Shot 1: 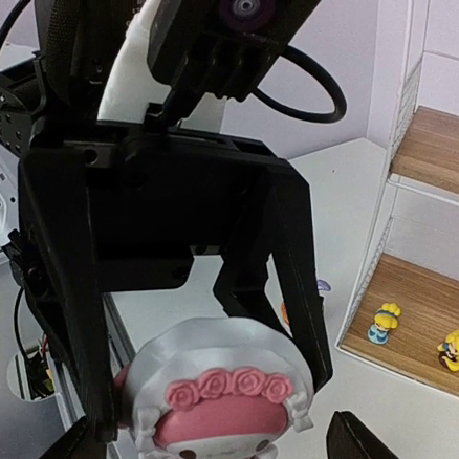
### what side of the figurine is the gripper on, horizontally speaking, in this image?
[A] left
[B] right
A

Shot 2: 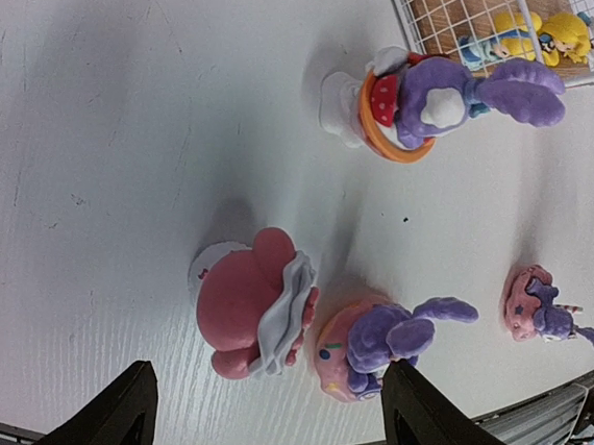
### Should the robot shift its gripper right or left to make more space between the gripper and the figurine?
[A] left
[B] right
A

